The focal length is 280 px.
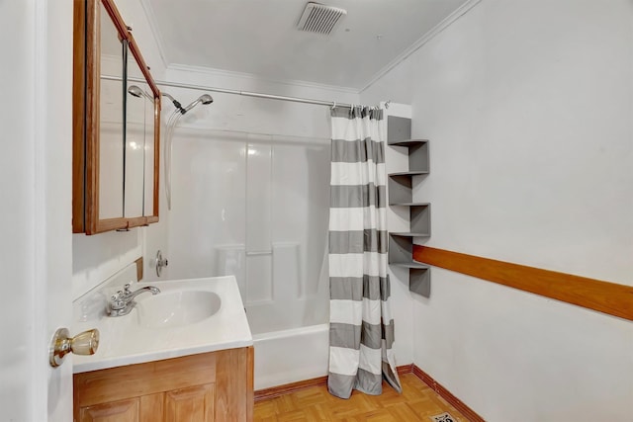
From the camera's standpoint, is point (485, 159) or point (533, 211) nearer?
point (533, 211)

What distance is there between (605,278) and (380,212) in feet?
3.76

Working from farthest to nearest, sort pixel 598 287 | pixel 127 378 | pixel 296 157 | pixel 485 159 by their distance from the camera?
pixel 296 157
pixel 485 159
pixel 598 287
pixel 127 378

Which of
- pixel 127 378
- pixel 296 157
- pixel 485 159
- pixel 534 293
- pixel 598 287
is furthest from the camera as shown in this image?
pixel 296 157

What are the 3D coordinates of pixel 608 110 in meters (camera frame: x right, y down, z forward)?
(1.14, -0.39, 1.08)

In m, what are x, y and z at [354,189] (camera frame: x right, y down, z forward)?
(0.27, -0.15, 1.93)

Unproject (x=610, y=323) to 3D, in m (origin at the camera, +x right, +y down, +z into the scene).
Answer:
(1.14, 0.44, 1.07)

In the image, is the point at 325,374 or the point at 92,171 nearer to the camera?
the point at 92,171

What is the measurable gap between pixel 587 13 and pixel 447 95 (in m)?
0.73

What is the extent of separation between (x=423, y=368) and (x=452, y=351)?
35 cm

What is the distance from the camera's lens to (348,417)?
165 centimetres

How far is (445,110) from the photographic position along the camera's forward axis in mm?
1853

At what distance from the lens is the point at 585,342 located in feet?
3.76

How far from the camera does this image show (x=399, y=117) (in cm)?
213

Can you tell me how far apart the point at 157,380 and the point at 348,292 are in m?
1.29

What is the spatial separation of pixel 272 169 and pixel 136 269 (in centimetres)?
150

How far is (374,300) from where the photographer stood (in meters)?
1.93

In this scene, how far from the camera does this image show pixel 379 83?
8.61 feet

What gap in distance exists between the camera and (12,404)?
40cm

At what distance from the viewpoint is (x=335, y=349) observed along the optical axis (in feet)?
6.24

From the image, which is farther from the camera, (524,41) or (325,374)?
(325,374)

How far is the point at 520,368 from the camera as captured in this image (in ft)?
4.58

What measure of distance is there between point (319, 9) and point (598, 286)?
1994 millimetres
